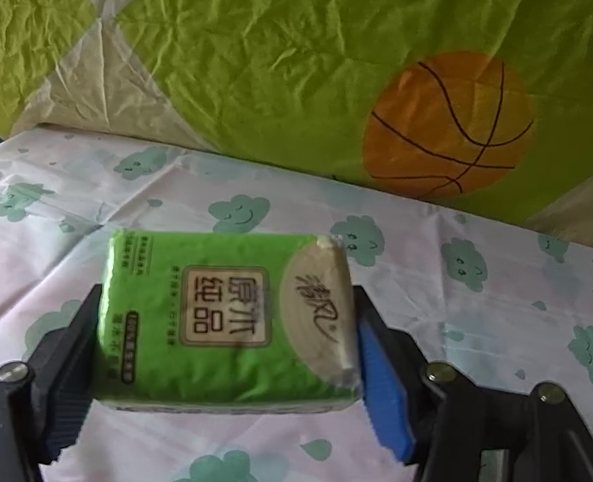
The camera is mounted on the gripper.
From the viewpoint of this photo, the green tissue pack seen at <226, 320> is 0.10 m away.
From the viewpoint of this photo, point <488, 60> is 0.27 m away.
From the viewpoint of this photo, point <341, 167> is 0.36 m away.
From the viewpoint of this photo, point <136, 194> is 0.32 m away.
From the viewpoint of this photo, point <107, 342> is 0.09 m away.
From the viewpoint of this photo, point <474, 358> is 0.23 m away.
